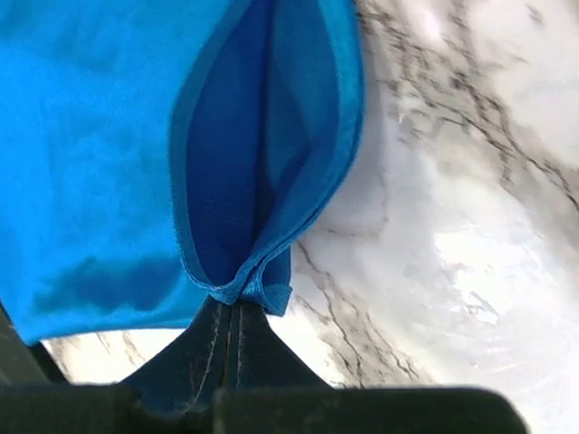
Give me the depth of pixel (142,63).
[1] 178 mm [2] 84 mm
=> 1
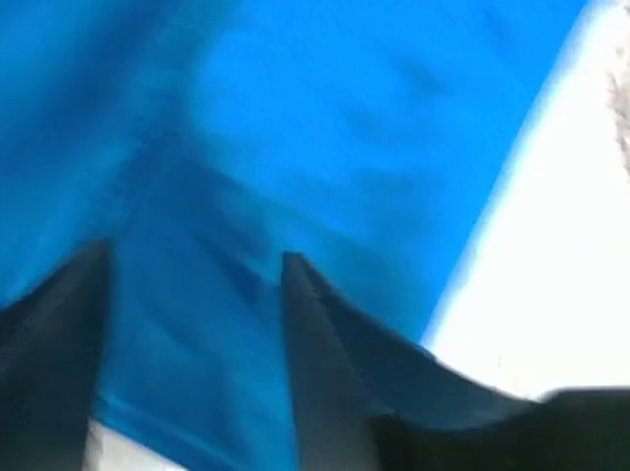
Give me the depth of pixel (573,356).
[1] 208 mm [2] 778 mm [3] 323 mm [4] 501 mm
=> 1
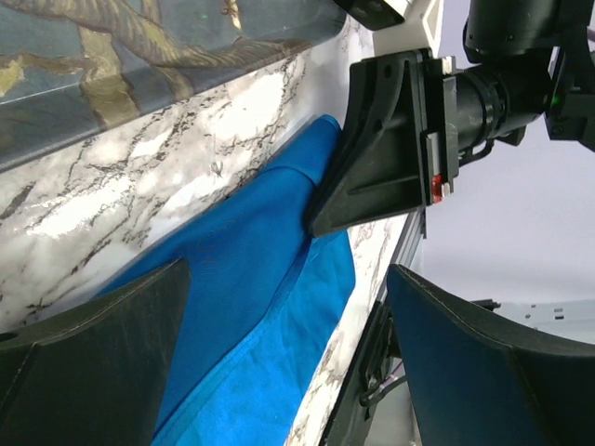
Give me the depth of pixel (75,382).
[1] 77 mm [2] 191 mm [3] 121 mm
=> 1
